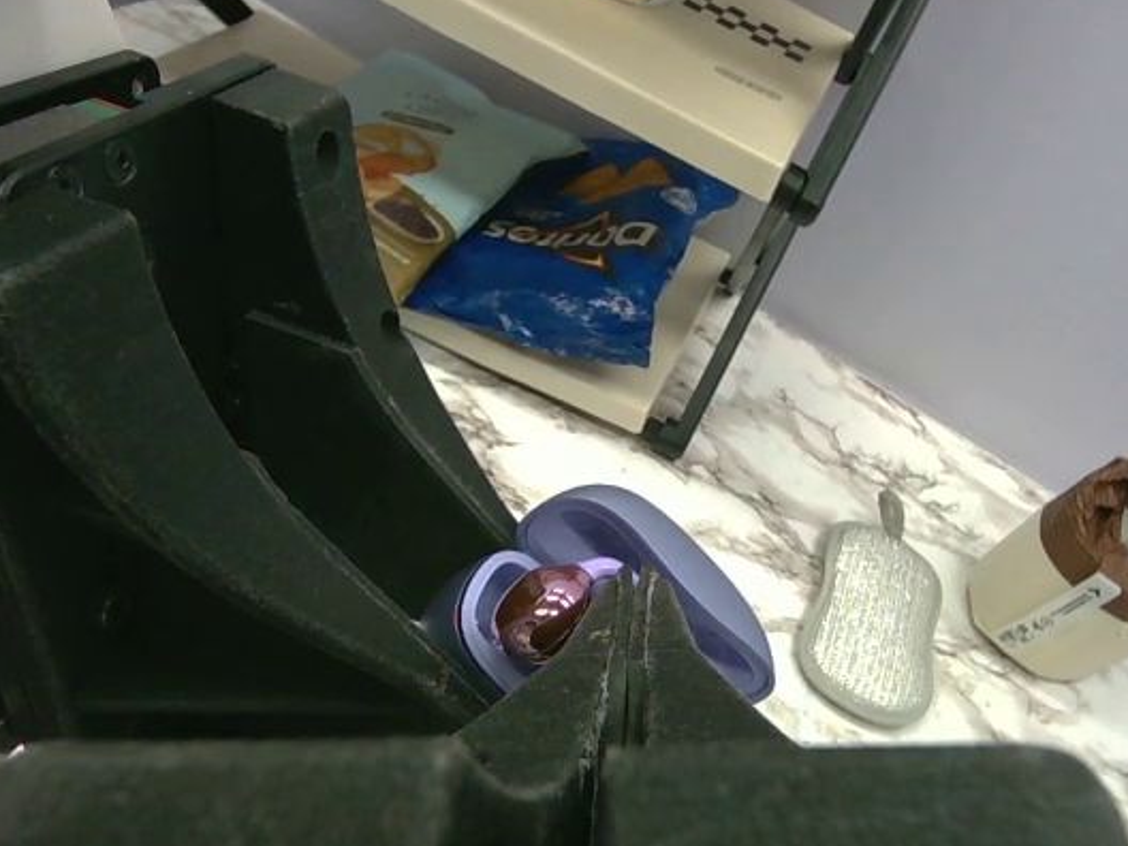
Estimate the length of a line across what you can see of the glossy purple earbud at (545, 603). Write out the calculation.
True size ≈ 1.9 cm
Endpoints: (508, 654), (574, 565)
Size in the image = √((574 − 508)² + (654 − 565)²) = 111 px
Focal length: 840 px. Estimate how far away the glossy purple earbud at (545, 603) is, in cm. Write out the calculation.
Depth = focal length × true size / size in the image = 840 × 1.9 / 111 = 14.4 cm
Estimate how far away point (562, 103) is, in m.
0.723
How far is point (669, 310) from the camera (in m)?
0.650
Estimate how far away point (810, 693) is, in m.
0.523
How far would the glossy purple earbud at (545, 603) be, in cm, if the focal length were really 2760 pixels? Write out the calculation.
Depth = focal length × true size / size in the image = 2760 × 1.9 / 111 = 47.2 cm
